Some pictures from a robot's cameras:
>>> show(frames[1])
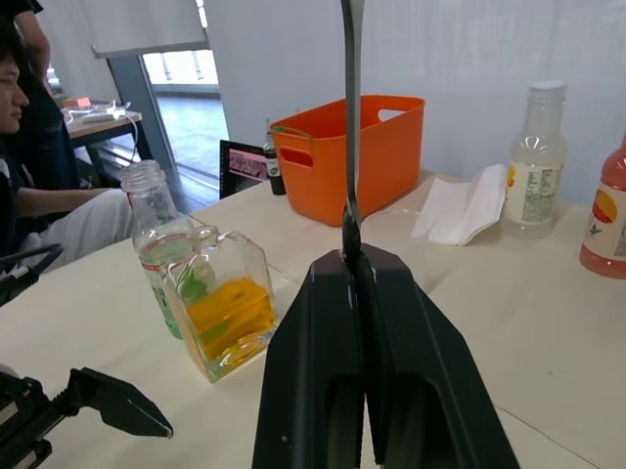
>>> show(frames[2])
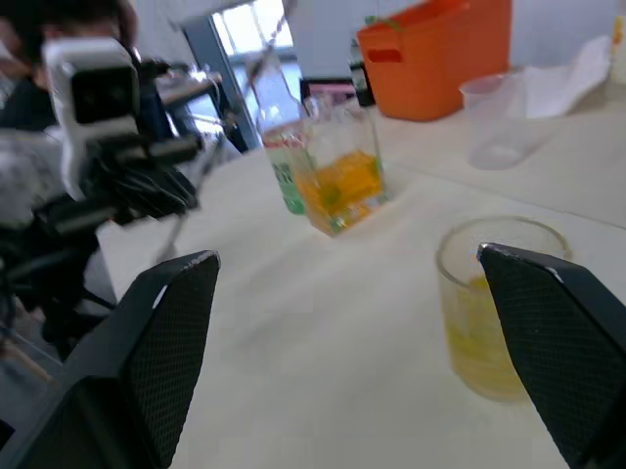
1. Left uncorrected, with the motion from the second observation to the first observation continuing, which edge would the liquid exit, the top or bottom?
Bottom
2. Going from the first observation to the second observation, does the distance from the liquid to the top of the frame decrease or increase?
Decrease
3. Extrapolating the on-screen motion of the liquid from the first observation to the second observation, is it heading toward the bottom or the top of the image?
The top
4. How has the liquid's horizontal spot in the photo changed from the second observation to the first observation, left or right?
Left
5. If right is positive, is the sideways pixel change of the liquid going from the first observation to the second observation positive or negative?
Positive
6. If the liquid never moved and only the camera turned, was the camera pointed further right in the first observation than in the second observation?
Yes
